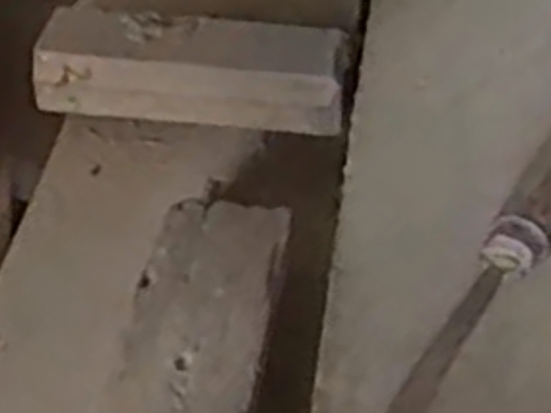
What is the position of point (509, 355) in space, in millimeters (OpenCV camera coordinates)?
(84, 54, 459)

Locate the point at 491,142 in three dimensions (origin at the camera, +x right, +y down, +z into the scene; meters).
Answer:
(0.096, -0.029, 0.556)

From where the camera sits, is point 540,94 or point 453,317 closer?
point 453,317

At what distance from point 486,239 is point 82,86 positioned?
0.281m

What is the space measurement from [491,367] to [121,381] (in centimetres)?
14.6

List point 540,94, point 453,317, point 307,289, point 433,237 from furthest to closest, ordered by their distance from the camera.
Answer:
point 307,289 > point 540,94 > point 433,237 > point 453,317

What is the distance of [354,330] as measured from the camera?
18.29 inches

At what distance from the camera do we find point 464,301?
46.1cm

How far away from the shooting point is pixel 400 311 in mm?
469

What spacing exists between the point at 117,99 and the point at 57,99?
1.39 inches

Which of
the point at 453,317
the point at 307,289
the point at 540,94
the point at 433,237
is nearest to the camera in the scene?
the point at 453,317

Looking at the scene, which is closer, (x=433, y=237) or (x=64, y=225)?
(x=433, y=237)

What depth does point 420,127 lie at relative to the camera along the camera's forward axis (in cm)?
57.7

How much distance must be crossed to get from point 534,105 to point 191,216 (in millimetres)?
167

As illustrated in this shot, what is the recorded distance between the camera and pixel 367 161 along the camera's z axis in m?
0.557

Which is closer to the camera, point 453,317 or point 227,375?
point 453,317

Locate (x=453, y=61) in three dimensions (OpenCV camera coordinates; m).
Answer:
(0.088, -0.072, 0.614)

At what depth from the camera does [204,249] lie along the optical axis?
0.570 m

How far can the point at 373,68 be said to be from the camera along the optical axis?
2.035 ft

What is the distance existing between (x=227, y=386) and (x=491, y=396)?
111mm

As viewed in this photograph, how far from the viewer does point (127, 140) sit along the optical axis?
704 mm

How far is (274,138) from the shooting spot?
0.685m

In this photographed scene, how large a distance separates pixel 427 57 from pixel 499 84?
0.147 ft
